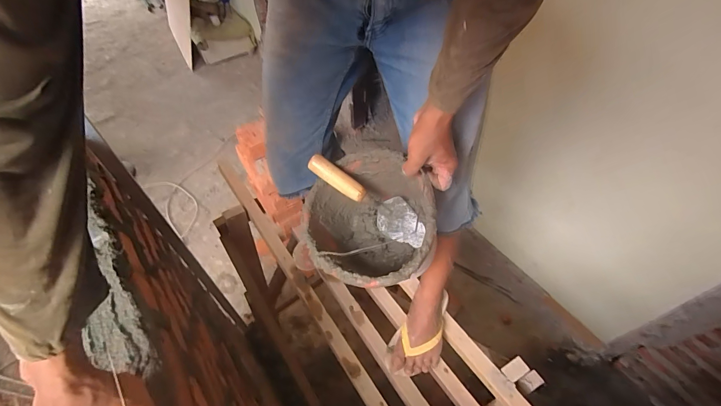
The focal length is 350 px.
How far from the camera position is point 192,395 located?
1.856 feet

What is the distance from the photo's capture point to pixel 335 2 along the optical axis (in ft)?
1.609

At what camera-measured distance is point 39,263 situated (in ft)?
1.036

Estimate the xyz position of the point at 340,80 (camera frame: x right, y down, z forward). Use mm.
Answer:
(-35, -215, 606)

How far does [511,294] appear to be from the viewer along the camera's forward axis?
2057 mm

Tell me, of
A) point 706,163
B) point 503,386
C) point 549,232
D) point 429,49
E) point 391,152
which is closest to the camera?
point 429,49

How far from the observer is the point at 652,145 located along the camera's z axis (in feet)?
4.474

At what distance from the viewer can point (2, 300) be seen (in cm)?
31.2

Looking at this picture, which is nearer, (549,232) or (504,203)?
(549,232)

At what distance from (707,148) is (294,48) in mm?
1410

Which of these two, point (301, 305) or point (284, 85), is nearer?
point (284, 85)

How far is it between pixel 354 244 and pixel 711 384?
1.704m

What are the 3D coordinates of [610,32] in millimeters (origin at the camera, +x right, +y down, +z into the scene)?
(1057, -723, 1465)

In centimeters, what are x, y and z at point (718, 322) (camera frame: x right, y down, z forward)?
(130.2, 43.5, 125.8)

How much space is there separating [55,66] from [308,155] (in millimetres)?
420

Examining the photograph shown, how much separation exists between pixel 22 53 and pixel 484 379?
0.928m

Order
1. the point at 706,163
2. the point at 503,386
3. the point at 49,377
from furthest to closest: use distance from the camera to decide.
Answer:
the point at 706,163 > the point at 503,386 > the point at 49,377

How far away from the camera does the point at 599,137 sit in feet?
5.128

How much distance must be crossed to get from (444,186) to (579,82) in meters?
1.492

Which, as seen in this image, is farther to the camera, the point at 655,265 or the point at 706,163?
the point at 655,265

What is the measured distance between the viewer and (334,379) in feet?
5.953

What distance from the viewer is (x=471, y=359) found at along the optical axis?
82.7 cm

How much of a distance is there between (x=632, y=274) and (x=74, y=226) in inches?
72.78
